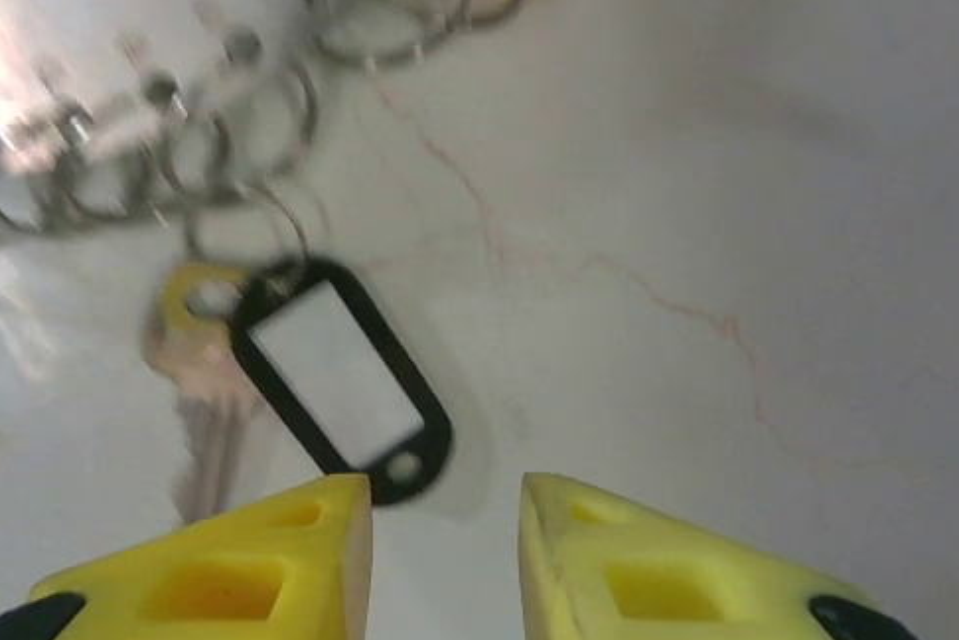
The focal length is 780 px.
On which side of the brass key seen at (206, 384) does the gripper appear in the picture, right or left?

Right

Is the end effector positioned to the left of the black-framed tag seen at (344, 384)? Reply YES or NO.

NO

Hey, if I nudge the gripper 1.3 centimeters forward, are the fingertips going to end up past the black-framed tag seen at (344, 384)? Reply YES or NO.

NO

